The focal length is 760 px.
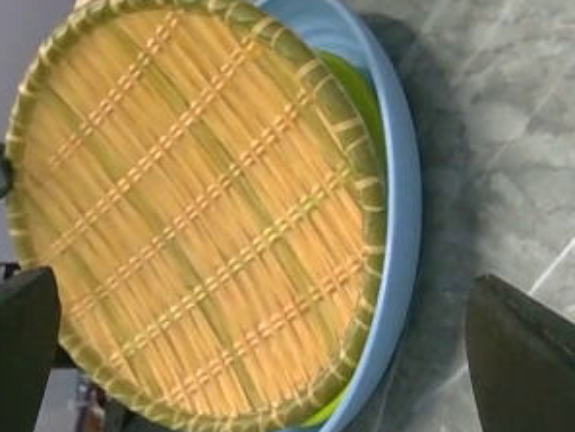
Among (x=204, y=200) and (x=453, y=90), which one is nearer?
(x=453, y=90)

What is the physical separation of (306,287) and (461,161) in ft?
0.238

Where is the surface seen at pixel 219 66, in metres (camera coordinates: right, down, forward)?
(-0.025, -0.055, 0.277)

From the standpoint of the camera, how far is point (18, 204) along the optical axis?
1.085ft

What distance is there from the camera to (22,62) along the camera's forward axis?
0.753 meters

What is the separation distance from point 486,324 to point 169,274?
7.80 inches

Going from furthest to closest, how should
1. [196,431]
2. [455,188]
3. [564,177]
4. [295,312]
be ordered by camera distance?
[196,431] → [295,312] → [455,188] → [564,177]

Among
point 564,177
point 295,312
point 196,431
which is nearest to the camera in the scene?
point 564,177

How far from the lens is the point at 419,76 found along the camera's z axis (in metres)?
0.278

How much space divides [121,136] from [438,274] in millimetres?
138

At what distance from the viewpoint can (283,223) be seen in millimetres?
283

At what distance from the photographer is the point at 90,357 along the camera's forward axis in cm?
32.9

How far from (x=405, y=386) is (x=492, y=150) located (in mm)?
90

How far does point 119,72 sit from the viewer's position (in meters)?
0.297

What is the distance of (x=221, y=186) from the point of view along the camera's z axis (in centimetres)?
29.4

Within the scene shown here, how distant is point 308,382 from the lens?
0.281m

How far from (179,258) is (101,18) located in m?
0.099

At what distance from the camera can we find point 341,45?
309 mm

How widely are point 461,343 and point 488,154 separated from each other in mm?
62

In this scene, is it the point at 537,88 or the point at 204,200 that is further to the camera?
the point at 204,200

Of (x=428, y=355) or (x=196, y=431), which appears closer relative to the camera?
(x=428, y=355)

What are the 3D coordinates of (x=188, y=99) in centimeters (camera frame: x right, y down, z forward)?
(-3.8, -4.4, 29.0)

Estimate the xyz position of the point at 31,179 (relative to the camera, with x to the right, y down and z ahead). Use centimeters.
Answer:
(-11.0, -1.6, 32.5)
